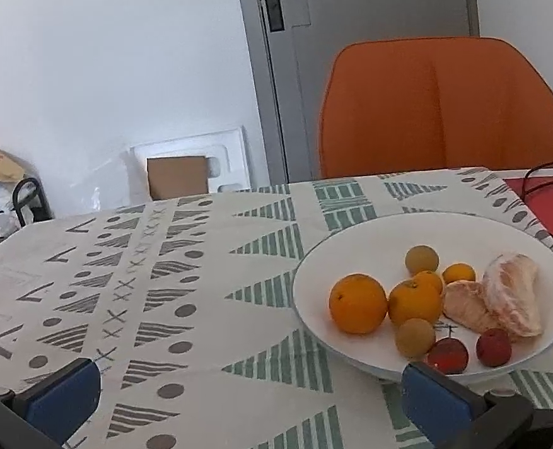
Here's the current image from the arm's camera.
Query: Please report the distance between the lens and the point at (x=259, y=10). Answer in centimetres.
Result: 159.5cm
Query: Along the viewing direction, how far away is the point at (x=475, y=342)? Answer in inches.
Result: 11.6in
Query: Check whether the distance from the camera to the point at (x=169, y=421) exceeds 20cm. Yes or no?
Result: yes
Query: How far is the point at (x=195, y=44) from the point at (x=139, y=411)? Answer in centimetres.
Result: 160.9cm
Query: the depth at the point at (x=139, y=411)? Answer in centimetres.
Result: 28.7cm
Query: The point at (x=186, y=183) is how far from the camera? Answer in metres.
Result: 1.826m
